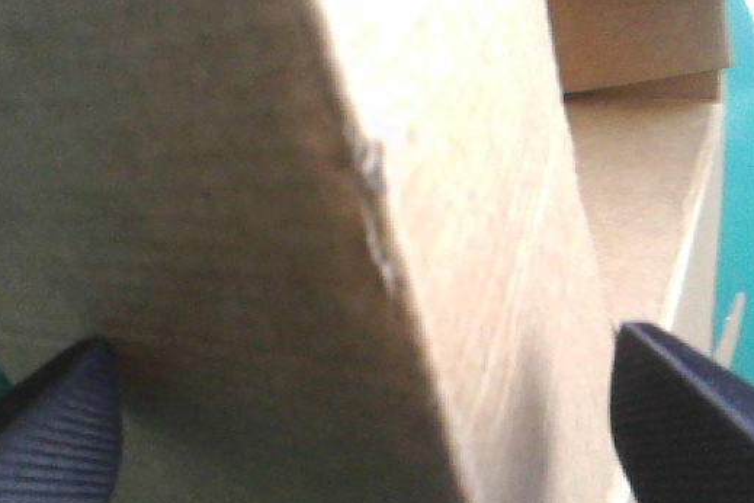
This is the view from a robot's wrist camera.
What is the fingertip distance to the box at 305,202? About 51 millimetres.
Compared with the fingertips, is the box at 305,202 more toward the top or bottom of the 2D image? Top.
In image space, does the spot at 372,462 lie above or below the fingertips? Below.
